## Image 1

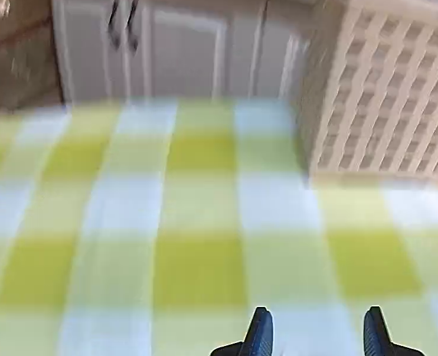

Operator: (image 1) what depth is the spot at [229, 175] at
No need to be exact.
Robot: The spot at [229, 175] sits 11 inches from the camera.
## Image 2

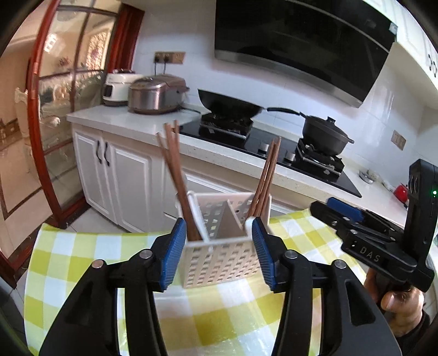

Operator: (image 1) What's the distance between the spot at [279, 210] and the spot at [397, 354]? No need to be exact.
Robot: distance from the spot at [279, 210] to the spot at [397, 354] is roughly 7 inches
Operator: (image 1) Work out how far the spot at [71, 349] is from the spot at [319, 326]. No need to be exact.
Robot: Straight-line distance, the spot at [71, 349] to the spot at [319, 326]: 6 inches.
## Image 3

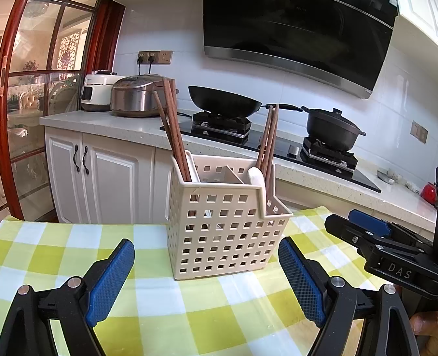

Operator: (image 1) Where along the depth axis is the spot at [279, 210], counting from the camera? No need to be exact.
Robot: The spot at [279, 210] is at a depth of 10 inches.
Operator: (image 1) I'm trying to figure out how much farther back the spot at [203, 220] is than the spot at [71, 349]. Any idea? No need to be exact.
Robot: The depth of the spot at [203, 220] exceeds that of the spot at [71, 349] by 3 inches.
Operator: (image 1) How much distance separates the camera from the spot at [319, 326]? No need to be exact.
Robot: The estimated depth of the spot at [319, 326] from the camera is 7 inches.
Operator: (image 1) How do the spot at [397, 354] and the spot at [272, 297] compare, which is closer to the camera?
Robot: Between the spot at [397, 354] and the spot at [272, 297], the one that comes first in depth is the spot at [397, 354].
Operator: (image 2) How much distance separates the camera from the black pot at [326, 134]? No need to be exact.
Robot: The depth at the black pot at [326, 134] is 22 inches.
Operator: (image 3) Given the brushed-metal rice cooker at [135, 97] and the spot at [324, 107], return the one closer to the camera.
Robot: Between the brushed-metal rice cooker at [135, 97] and the spot at [324, 107], the one more in the foreground is the brushed-metal rice cooker at [135, 97].
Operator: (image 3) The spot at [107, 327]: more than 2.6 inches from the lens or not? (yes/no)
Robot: Yes
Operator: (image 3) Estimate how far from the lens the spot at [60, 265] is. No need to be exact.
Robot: Judging by eye, the spot at [60, 265] is 8 inches from the camera.
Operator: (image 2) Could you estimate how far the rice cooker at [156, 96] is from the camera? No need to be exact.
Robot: The distance from the camera to the rice cooker at [156, 96] comes out to 28 inches.
